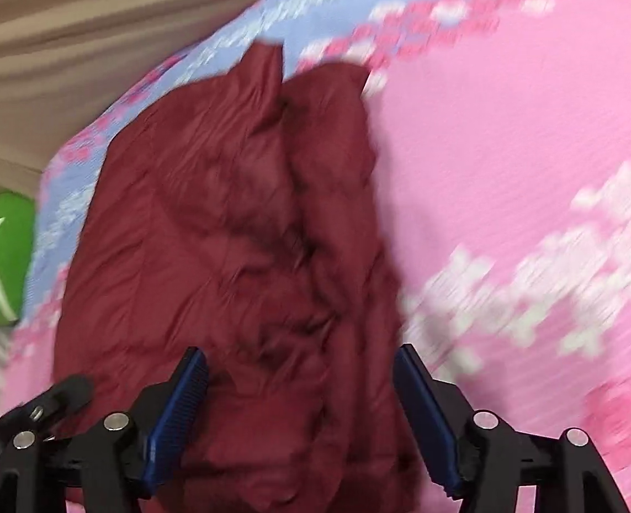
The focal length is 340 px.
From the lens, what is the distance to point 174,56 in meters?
0.54

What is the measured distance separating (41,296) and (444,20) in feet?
2.92

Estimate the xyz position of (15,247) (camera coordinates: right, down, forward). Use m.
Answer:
(-0.782, -0.034, 0.644)

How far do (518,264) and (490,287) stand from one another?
0.02m

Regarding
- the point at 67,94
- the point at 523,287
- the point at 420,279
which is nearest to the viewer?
the point at 523,287

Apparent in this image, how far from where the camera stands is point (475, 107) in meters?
0.20

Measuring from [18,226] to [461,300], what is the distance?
987 millimetres

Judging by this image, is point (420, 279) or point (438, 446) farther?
point (420, 279)

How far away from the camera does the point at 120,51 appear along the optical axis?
47.4 cm

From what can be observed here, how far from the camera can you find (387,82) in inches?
10.39

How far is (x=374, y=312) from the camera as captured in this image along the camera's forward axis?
15.8 centimetres

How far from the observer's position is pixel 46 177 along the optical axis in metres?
0.61

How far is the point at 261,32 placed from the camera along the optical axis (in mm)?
406

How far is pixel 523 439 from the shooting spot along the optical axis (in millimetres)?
65

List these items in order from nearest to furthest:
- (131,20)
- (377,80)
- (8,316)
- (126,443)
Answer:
(126,443) → (377,80) → (131,20) → (8,316)

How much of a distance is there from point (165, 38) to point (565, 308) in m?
0.68

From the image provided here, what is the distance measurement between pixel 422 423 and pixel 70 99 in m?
0.78

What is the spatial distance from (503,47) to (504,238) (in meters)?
0.18

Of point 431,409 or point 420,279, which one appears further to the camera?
point 420,279

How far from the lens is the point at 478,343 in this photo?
14.4 cm

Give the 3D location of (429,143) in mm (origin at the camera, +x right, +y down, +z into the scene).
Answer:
(76, -76, 213)

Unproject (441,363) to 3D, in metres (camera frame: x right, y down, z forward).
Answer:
(0.060, 0.050, 0.149)

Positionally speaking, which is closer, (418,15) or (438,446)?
(438,446)
